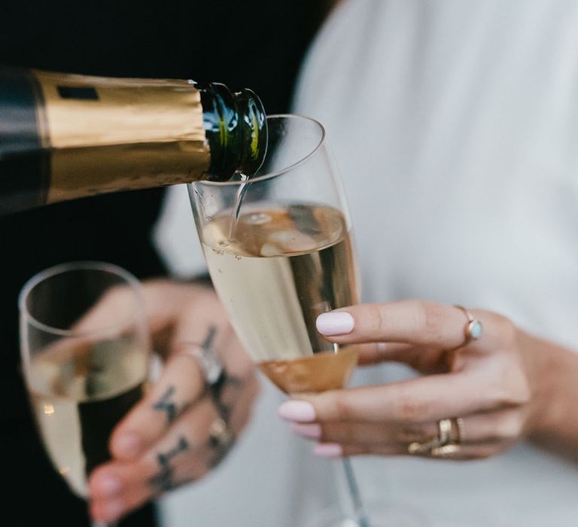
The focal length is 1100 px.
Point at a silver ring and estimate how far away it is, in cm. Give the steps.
Pixel: (205, 357)
Opposite edges: (196, 342), (216, 383)
Size in pixels = √((216 - 196)² + (383 - 342)²) = 46 px
Physical size ≈ 1.9 cm
Depth = focal length · physical size / size in pixels = 1100 · 1.9 / 46 = 45.4 cm
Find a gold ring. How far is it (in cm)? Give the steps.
Pixel: (469, 329)
Opposite edges: (463, 347), (471, 314)
Size in pixels = √((471 - 463)² + (347 - 314)²) = 34 px
Physical size ≈ 1.2 cm
Depth = focal length · physical size / size in pixels = 1100 · 1.2 / 34 = 38.8 cm
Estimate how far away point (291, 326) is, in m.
0.389
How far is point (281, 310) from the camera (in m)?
0.386
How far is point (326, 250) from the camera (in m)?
0.384
